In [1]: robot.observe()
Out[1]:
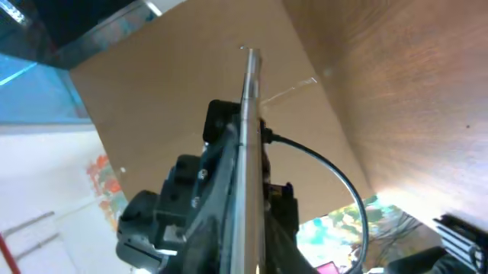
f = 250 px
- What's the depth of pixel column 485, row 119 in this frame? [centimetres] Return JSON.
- {"result_cm": 25.0}
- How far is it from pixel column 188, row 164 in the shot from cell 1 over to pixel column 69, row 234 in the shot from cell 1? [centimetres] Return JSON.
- {"result_cm": 228.6}
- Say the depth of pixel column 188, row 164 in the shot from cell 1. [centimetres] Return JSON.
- {"result_cm": 19.8}
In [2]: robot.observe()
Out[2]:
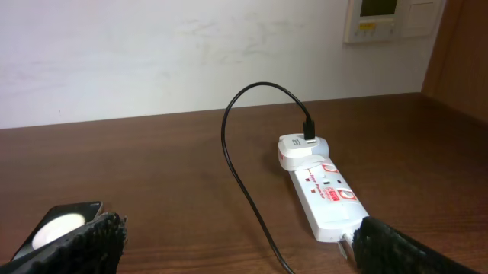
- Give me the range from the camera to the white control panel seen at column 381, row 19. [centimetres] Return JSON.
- {"result_cm": 56.5}
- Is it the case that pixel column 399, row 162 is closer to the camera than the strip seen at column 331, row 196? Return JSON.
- {"result": false}
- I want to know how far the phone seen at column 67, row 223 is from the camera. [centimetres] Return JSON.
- {"result_cm": 31.3}
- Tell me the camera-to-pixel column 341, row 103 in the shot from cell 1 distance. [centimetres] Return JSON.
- {"result_cm": 65.1}
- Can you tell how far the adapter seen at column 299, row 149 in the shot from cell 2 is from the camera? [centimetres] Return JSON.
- {"result_cm": 34.7}
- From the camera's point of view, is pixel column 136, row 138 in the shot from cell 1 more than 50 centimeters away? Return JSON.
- {"result": true}
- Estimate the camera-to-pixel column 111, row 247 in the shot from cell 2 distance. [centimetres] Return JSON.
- {"result_cm": 8.7}
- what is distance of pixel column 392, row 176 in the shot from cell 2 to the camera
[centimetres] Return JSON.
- {"result_cm": 37.5}
